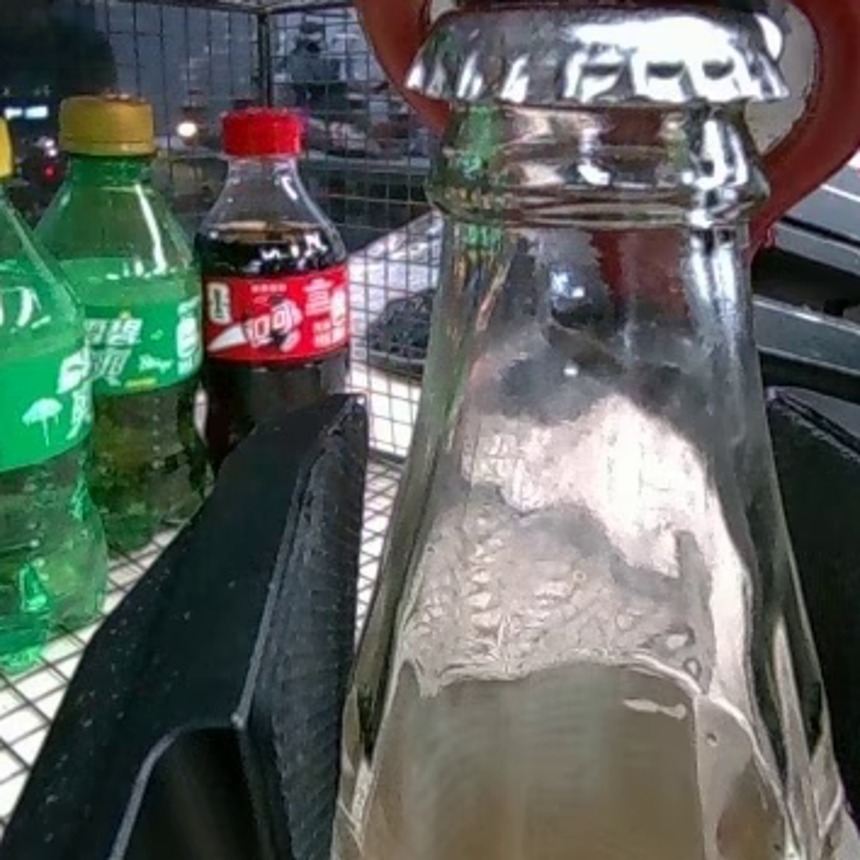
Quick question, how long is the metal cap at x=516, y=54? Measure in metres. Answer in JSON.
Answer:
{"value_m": 0.029}
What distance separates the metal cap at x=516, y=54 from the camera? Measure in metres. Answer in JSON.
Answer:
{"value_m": 0.074}
